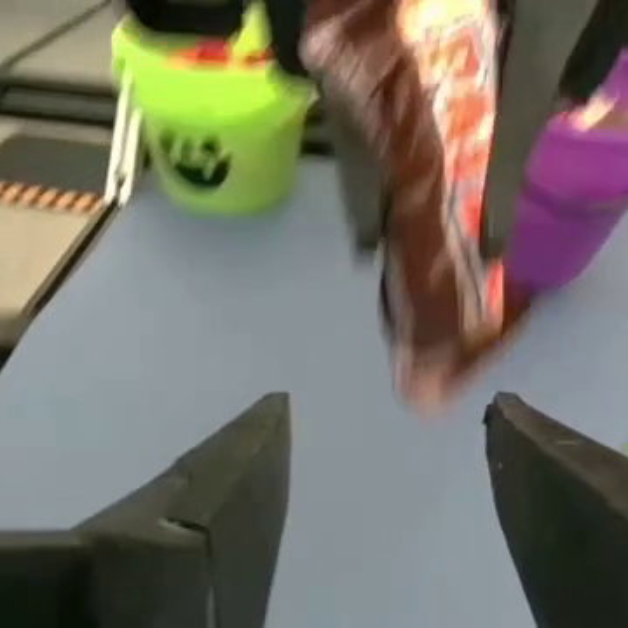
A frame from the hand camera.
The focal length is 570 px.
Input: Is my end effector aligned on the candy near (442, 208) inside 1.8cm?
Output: no
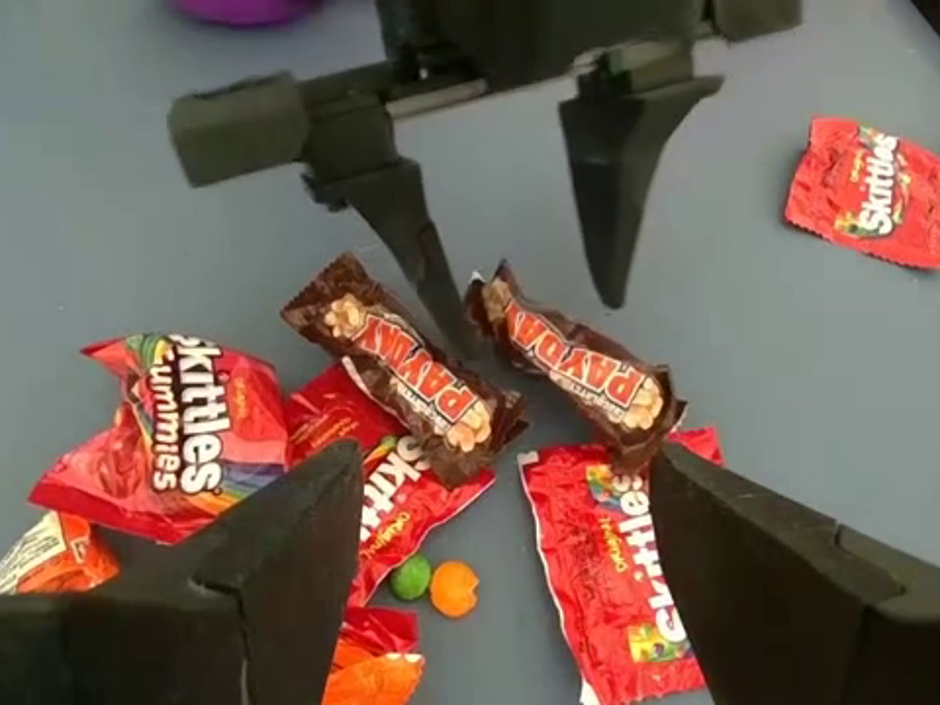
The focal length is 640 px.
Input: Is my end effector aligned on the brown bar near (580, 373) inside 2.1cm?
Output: no
